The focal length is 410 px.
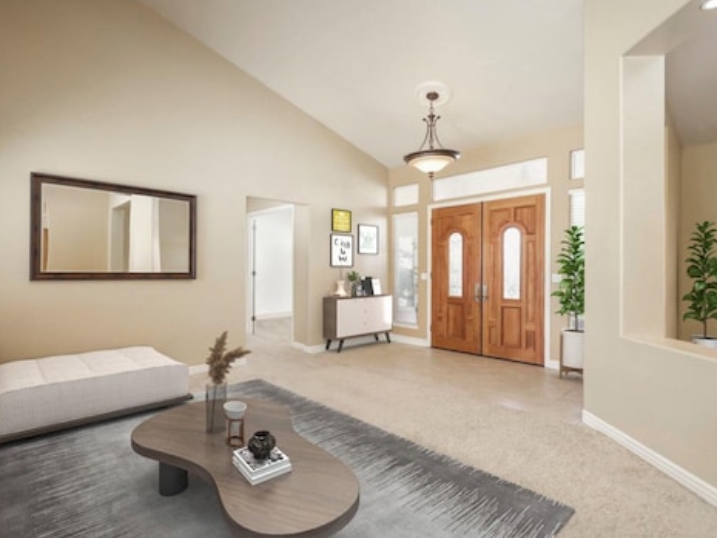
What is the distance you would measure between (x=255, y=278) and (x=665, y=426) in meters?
7.65

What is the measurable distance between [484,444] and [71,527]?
101 inches

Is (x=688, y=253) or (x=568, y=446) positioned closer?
(x=568, y=446)

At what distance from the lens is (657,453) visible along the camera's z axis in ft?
8.92

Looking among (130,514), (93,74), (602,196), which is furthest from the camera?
(93,74)

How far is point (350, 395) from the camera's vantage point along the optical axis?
13.1 ft

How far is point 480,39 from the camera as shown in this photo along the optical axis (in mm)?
4002

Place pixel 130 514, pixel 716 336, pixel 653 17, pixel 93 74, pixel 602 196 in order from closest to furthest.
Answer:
pixel 130 514, pixel 653 17, pixel 602 196, pixel 93 74, pixel 716 336

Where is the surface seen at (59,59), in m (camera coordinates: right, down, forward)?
(-2.87, -2.01, 3.70)

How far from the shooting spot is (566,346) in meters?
4.71

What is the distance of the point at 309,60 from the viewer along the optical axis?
470 cm

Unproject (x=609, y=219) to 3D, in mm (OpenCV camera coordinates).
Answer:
(1841, -360, 3174)

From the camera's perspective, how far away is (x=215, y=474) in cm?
174

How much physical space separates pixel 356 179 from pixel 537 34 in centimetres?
328

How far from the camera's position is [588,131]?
135 inches

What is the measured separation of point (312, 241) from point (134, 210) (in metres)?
2.49

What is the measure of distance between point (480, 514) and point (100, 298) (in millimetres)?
3856

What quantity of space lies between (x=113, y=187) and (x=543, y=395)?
191 inches

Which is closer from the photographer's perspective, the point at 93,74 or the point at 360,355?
the point at 93,74

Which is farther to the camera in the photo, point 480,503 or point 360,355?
point 360,355

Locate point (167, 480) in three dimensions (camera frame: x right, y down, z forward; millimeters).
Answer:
(-1056, 1161, 2118)

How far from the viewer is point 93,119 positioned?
12.7 feet

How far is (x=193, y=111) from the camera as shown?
15.2ft
